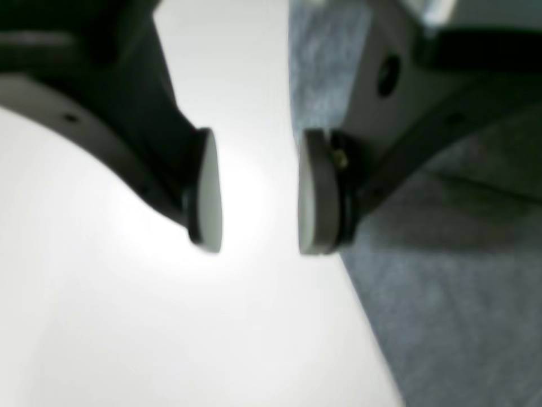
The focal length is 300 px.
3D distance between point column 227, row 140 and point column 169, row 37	4 inches
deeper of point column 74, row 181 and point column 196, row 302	point column 74, row 181
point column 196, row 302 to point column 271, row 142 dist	5 inches
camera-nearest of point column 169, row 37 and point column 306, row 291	point column 306, row 291
